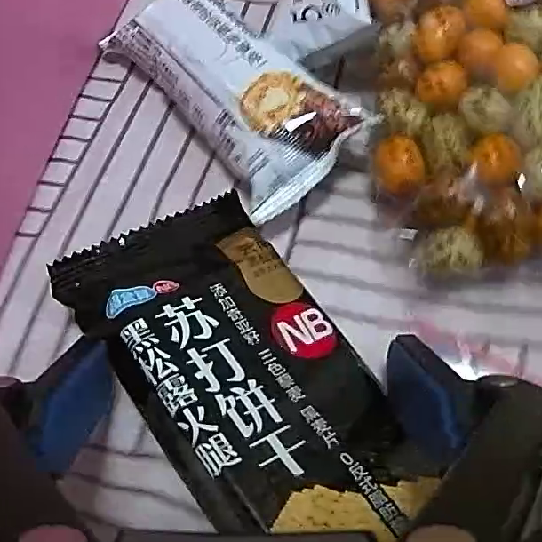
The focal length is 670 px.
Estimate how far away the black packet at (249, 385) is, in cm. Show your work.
Real size ≈ 4.7 cm
Edge pixels: (161, 447), (334, 326)
Apparent size = sqrt((334 - 161)^2 + (447 - 326)^2) = 211 px
Distance = focal length * real size / apparent size = 670 * 4.7 / 211 = 14.9 cm
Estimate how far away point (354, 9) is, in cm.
21.4
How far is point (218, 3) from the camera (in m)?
0.225
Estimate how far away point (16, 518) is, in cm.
6.3
